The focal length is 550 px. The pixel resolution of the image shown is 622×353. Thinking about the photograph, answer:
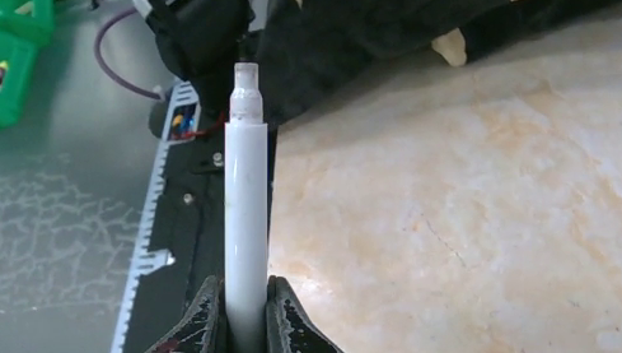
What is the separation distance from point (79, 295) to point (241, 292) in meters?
0.444

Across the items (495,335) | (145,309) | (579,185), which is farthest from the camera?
(145,309)

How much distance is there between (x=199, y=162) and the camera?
0.558 meters

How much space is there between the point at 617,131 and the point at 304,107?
26.1 cm

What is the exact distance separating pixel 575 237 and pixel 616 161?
2.95 inches

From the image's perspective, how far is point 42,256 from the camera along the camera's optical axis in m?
0.544

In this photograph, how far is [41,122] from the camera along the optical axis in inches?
26.68

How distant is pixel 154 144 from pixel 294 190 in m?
0.182

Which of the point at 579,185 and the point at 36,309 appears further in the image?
the point at 36,309

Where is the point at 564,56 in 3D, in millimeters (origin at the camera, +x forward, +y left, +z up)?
(515, -224, 106)

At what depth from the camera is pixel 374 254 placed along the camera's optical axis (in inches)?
17.79

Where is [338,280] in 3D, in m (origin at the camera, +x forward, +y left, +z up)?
(0.446, -0.022, -0.085)

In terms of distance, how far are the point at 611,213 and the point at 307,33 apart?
0.913 feet

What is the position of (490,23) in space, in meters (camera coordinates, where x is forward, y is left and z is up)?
(0.508, -0.157, 0.134)

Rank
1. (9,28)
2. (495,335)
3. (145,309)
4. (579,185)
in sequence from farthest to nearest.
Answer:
(9,28) → (145,309) → (579,185) → (495,335)

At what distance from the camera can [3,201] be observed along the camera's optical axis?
612 millimetres

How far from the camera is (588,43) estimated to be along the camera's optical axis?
515mm

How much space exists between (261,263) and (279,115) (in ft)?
1.382

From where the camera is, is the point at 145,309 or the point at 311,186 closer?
the point at 145,309

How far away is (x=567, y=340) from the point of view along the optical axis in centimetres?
37.4

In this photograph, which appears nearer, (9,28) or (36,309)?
(36,309)

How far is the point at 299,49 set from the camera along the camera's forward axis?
1.622 ft

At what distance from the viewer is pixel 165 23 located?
1.532ft
